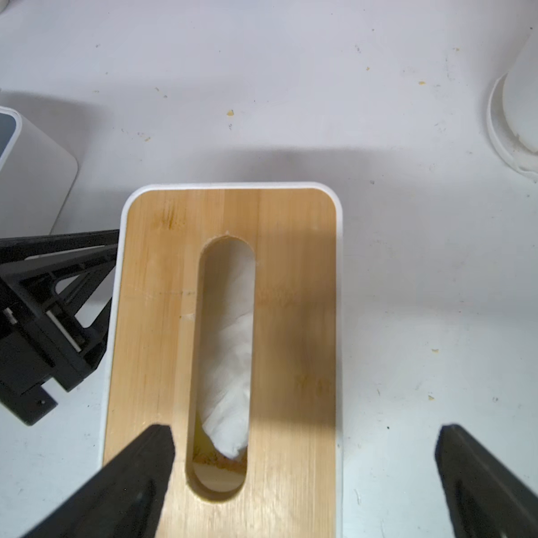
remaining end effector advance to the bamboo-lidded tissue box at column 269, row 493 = 0.013 m
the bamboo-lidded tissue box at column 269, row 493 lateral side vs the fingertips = left
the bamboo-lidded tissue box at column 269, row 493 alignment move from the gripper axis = 0.014 m left and 0.050 m down
